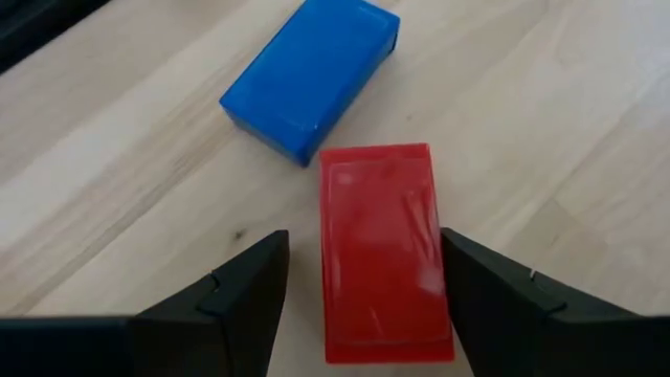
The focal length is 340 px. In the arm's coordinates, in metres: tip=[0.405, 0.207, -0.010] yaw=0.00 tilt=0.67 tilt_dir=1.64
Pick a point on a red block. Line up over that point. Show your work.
Red block: at (386, 249)
Where the gripper would land: (366, 244)
Error right in the picture ~ 0.005 m
Error up in the picture ~ -0.003 m
Picture right, in the arm's axes = (cos(yaw), sin(yaw)) = (cos(0.00), sin(0.00)) = (1.000, 0.000)
Picture up, in the arm's axes = (-sin(yaw), cos(yaw)) = (0.000, 1.000)
Move = error right * picture right + error up * picture up = 0.005 * (1.000, 0.000) + (-0.003) * (0.000, 1.000) = (0.005, -0.003) m
Target = tip + move = (0.405, 0.207) + (0.005, -0.003) = (0.410, 0.204) m
Distance to move = sqrt(0.005**2 + (-0.003)**2) = 0.006 m
Lined up before the move (within 0.02 m)? 0.006 < 0.02, so yes
